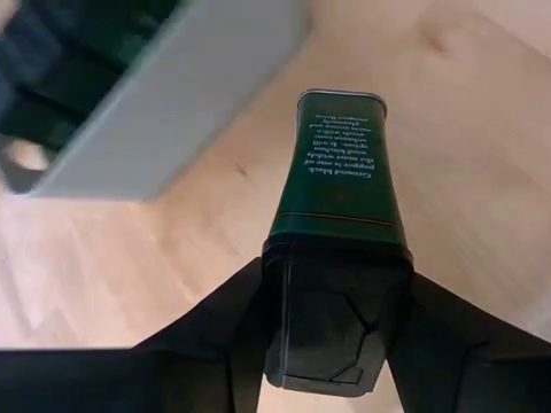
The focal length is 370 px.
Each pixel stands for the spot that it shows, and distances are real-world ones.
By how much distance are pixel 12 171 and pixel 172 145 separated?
0.272ft

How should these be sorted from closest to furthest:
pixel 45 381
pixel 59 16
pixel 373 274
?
pixel 45 381 → pixel 373 274 → pixel 59 16

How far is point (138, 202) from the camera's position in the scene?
260 millimetres

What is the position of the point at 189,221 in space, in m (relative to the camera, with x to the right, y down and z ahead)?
(-0.055, 0.010, 0.241)

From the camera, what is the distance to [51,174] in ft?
0.60

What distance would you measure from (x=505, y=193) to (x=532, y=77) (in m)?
0.06

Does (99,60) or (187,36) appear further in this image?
(99,60)

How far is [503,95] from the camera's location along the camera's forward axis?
6.82 inches

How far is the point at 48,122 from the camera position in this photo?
0.21 meters

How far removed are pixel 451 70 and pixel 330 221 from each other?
0.499ft

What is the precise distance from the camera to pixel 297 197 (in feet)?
0.27

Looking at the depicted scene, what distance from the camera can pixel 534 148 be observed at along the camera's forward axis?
16.5 cm

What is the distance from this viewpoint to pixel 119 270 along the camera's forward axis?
261 millimetres

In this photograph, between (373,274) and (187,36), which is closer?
(373,274)

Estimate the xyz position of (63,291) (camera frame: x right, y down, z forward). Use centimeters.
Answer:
(-15.8, 6.4, 28.2)

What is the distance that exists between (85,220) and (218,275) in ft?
0.41

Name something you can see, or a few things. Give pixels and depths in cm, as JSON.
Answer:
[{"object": "dark green box", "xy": [340, 172], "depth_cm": 9.0}]

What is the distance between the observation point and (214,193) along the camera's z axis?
0.24 m
